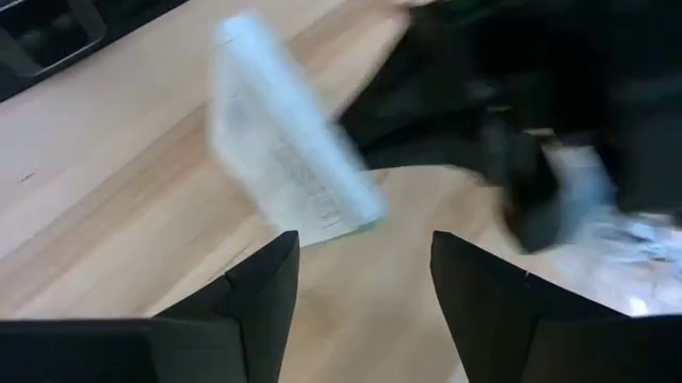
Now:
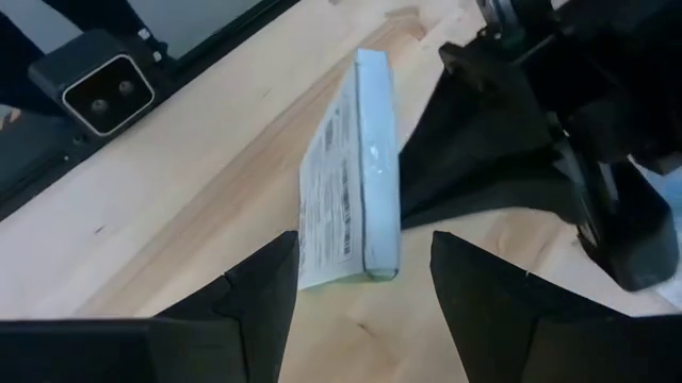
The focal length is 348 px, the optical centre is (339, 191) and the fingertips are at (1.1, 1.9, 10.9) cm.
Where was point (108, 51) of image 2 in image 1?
out of view
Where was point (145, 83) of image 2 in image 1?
[81, 22]
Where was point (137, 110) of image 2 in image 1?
[81, 48]
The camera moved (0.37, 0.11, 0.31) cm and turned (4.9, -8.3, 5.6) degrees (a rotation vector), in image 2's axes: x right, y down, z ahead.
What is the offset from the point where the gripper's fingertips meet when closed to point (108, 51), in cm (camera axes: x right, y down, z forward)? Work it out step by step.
In image 1: out of view, so can't triangulate
Estimated depth ≈ 18.0 cm
Right of the camera ≈ -12.1 cm
Down from the camera ≈ -7.4 cm
Offset = (right, down, depth) − fingertips = (-12.1, -7.4, 18.0) − (1.1, 1.9, 10.9) = (-13.2, -9.3, 7.1) cm
If I closed now, would that point be between the fingertips? no
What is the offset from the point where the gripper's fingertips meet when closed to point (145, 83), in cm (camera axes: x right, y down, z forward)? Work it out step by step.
In image 1: (81, 22)
Lens distortion: small
With the camera's turn undone = (81, 22) rotated by (-4.9, 8.3, -5.6) degrees = (147, 91)
Disparity in y = 91 − 83 = 8 px, too small to triangulate
Estimated depth ≈ 20.1 cm
Right of the camera = (x − centre x) × depth / focal length = (145 − 339) × 20.1 / 348 = -11.2 cm
Down from the camera = (y − centre y) × depth / focal length = (83 − 191) × 20.1 / 348 = -6.2 cm
Offset = (right, down, depth) − fingertips = (-11.2, -6.2, 20.1) − (1.1, 1.9, 10.9) = (-12.3, -8.1, 9.2) cm
If I closed now, would that point be between the fingertips? no
